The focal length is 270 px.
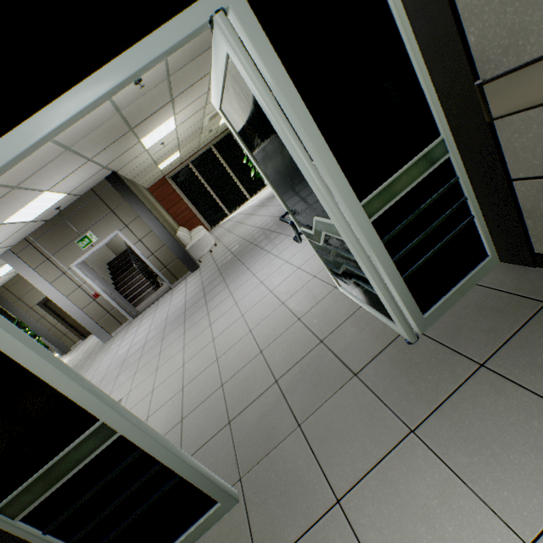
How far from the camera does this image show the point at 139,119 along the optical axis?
17.0ft

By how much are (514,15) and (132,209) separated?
307 inches

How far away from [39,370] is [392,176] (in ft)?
6.38

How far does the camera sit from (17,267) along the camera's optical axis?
6785mm

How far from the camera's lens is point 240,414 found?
2.21 meters

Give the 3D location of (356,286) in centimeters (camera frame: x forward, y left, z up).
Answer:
(208, -65, -11)

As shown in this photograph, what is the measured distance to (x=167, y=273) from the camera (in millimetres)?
7875

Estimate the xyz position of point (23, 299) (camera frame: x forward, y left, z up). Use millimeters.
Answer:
(9969, 9112, -1012)

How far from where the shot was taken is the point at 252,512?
154 cm

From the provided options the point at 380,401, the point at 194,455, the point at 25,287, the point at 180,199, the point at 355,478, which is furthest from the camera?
the point at 180,199

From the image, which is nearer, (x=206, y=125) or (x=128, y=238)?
(x=128, y=238)

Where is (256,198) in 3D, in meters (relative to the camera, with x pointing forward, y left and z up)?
(12.66, 0.69, 3.38)

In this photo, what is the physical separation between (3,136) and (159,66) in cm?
402

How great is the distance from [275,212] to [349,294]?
18.3 feet

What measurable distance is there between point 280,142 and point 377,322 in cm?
147

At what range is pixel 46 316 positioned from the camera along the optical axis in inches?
405

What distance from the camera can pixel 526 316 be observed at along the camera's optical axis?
146 centimetres

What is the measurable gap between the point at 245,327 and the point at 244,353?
1.56 ft

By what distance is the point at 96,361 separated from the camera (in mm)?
6766

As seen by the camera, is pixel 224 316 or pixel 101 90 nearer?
pixel 101 90

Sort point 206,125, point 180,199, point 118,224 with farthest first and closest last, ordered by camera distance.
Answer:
1. point 180,199
2. point 206,125
3. point 118,224

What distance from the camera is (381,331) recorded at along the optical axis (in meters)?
1.99
